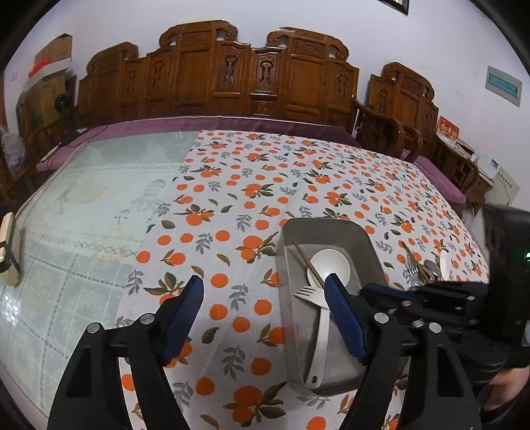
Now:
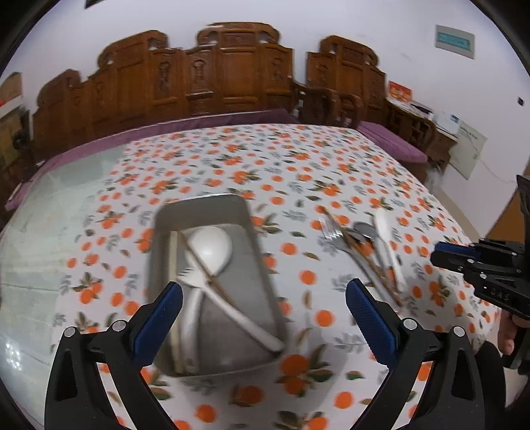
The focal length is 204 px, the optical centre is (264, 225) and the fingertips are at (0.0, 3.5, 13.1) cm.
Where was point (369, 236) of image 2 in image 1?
[436, 274]
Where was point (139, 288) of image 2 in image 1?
[249, 302]
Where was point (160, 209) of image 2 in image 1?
[284, 221]
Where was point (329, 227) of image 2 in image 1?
[409, 262]
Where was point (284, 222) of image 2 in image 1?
[377, 251]
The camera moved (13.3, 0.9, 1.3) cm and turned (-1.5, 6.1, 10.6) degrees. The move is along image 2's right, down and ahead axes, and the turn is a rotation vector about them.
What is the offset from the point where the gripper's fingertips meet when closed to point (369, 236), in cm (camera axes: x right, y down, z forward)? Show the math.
Match in image 1: (436, 274)
Lens distortion: too large to triangulate
Depth by eye ≈ 28.5 cm
Right of the camera ≈ 16.2 cm
Down from the camera ≈ 1.8 cm
From the fingertips = (right, down, depth) - fingertips = (16.2, 1.8, 28.5) - (0.0, 3.5, 13.1) = (16.2, -1.7, 15.4) cm
Between the fingers? no
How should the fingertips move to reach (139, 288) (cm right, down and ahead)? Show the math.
Match in image 1: (249, 302)
Lens distortion: too large to triangulate
Depth by eye ≈ 21.4 cm
Right of the camera ≈ -15.8 cm
Down from the camera ≈ 8.0 cm
From the fingertips = (right, down, depth) - fingertips = (-15.8, 8.0, 21.4) - (0.0, 3.5, 13.1) = (-15.8, 4.5, 8.3) cm
Between the fingers? no
